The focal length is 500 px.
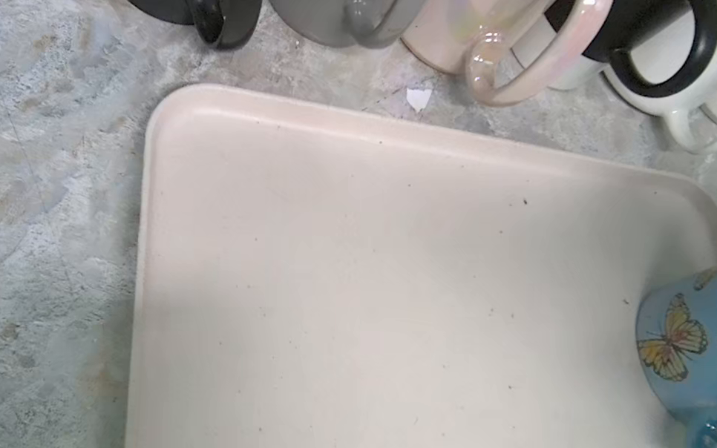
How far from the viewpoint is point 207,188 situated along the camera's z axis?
0.239 metres

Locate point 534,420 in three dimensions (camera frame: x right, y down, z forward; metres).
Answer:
(0.089, 0.097, 0.267)

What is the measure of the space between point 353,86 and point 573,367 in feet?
0.637

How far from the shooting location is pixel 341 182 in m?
0.274

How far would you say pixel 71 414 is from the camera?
0.574 feet

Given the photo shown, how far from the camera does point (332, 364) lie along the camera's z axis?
9.06 inches

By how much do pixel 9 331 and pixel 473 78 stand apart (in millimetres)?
271

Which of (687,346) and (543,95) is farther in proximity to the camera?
(543,95)

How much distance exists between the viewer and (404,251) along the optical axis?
0.274 metres

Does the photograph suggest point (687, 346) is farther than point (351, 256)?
Yes

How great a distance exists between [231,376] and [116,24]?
0.180m

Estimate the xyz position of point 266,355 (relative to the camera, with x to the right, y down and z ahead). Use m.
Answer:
(-0.043, 0.056, 0.218)

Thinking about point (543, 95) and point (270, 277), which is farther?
point (543, 95)

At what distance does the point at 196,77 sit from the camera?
263 millimetres

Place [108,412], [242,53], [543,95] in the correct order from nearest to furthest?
[108,412] → [242,53] → [543,95]

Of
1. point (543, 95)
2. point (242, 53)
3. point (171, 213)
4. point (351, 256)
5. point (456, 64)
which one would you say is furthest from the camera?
point (543, 95)

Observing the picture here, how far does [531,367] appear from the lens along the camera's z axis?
0.917 feet

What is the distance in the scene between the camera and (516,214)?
320 millimetres

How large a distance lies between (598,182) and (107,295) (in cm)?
31.4

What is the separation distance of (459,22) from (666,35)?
0.128 metres

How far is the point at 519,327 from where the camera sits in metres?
0.286

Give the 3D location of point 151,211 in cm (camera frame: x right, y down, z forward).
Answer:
(-9.6, -0.5, 22.1)

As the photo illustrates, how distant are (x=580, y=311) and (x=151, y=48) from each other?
27.5 centimetres
